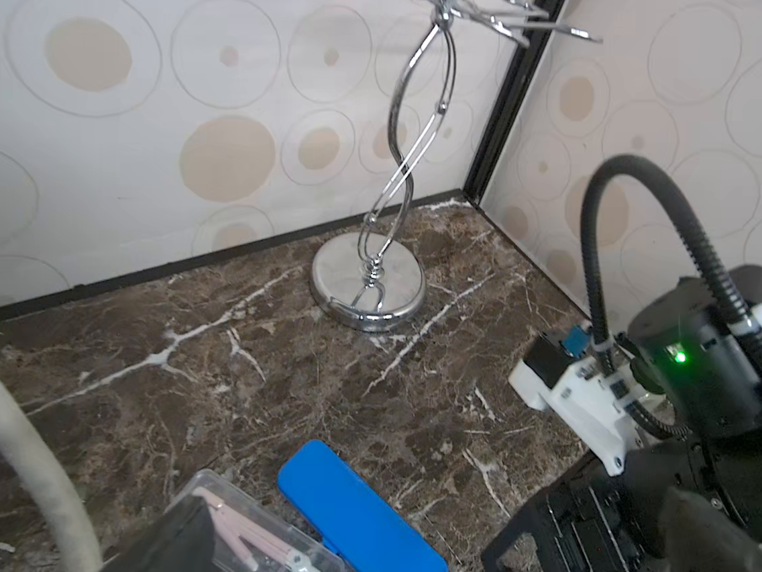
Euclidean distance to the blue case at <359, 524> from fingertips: 0.316 m
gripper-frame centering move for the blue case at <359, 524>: 0.063 m left / 0.254 m down
